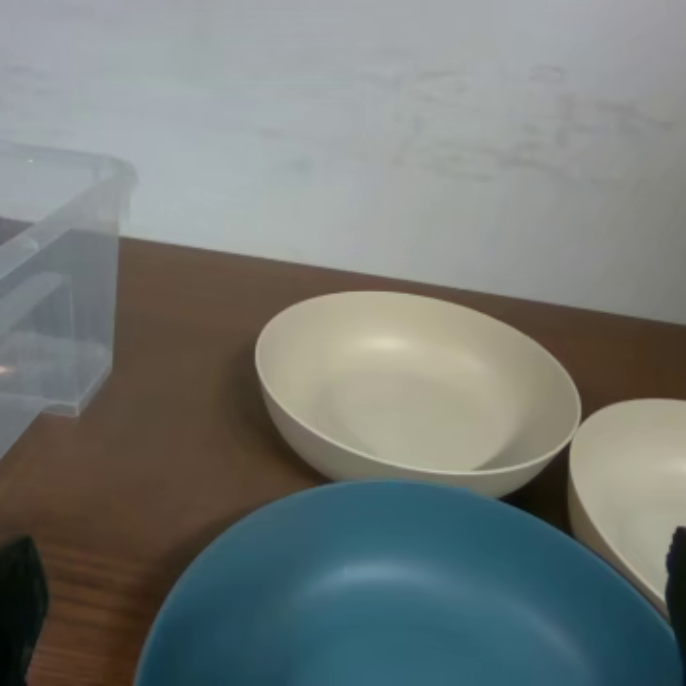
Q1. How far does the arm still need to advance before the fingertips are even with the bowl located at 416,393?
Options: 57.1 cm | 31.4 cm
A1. 31.4 cm

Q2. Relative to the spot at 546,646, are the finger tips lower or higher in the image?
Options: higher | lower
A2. higher

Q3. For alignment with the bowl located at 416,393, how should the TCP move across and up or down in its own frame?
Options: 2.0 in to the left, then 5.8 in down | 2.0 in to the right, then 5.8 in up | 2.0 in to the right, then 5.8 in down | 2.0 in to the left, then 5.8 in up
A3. 2.0 in to the right, then 5.8 in down

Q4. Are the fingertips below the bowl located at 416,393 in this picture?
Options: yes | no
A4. yes

